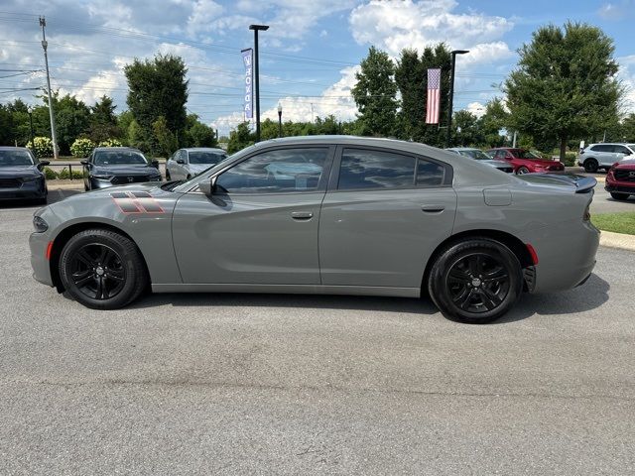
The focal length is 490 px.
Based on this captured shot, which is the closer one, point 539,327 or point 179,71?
point 539,327

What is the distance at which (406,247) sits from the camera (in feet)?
13.6

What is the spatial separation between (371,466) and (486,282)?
2.28 m

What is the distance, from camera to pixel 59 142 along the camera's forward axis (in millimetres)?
59344

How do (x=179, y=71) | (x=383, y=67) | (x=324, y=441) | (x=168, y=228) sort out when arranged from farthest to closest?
(x=383, y=67) > (x=179, y=71) > (x=168, y=228) > (x=324, y=441)

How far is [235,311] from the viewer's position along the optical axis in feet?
14.6

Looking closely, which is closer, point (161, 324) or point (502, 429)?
point (502, 429)

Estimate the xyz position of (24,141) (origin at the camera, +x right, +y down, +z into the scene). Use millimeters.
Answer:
(-38282, -12631, 64375)

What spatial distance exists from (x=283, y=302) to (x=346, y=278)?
775mm

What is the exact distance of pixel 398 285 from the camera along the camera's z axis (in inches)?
167

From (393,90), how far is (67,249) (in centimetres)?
5223

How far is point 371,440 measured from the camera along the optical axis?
8.45 ft

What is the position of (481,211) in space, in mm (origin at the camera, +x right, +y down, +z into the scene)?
(1357, -217, 4074)

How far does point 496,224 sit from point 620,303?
184cm

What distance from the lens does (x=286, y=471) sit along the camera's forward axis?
2332 millimetres

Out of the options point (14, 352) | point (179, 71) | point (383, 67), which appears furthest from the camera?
point (383, 67)

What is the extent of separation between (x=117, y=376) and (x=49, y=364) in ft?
1.86

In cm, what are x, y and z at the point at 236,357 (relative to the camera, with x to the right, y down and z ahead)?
(-58, 86, 355)

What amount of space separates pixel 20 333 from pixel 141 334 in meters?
0.98

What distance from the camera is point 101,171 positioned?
11.8 metres

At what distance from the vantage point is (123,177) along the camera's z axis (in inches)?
459

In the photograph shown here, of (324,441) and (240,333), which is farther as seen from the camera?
(240,333)

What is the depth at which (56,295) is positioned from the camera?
16.1 feet
